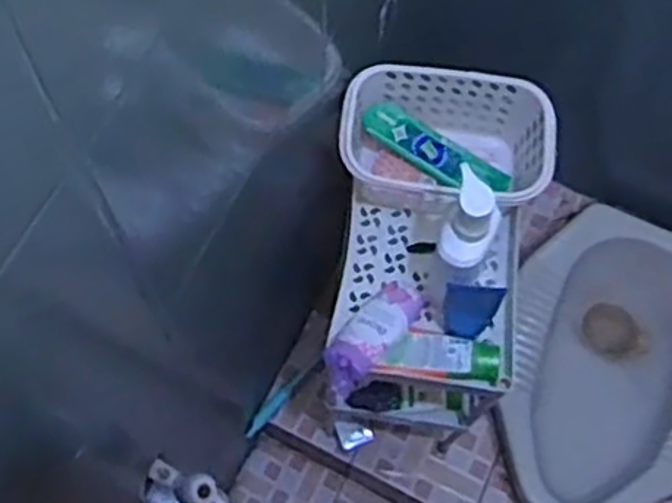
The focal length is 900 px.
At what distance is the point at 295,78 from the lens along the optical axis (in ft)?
3.642

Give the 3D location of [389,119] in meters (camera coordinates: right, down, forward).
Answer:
(0.064, -0.159, 1.069)

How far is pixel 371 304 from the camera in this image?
40.85 inches

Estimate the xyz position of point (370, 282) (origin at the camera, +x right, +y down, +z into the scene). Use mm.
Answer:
(40, 35, 1072)

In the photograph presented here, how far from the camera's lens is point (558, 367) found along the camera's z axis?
1.564 meters

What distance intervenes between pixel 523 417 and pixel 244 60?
742mm

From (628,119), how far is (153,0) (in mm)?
937

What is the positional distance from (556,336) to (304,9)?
784 millimetres

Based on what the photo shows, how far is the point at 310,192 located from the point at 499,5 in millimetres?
539

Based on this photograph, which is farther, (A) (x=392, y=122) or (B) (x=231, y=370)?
(B) (x=231, y=370)

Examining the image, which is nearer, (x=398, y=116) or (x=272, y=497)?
(x=398, y=116)

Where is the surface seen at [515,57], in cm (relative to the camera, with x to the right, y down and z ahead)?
(32.2, -34.9, 160.3)

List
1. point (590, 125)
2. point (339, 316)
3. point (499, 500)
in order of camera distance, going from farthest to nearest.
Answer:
point (590, 125) > point (499, 500) > point (339, 316)

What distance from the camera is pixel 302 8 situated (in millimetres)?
1085

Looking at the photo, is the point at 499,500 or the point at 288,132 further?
the point at 499,500

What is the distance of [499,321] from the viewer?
106.9 cm

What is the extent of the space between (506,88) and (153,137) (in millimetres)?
429

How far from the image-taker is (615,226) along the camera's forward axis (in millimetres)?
1585

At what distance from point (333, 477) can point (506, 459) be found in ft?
1.042

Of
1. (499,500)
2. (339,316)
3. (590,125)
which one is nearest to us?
(339,316)

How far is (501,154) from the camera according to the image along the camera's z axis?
110.5 centimetres

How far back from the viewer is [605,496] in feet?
4.871

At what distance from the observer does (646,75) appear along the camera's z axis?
1536 millimetres
